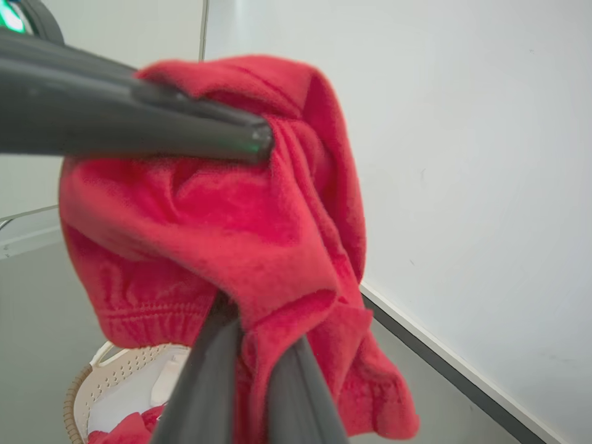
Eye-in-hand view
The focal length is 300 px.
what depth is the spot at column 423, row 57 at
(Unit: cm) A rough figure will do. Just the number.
51

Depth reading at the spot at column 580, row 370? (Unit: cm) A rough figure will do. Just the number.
48

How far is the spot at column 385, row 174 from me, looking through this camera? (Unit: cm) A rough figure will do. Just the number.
59

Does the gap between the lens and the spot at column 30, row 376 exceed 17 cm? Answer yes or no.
yes

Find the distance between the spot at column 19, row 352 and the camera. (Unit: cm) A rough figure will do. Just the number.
39

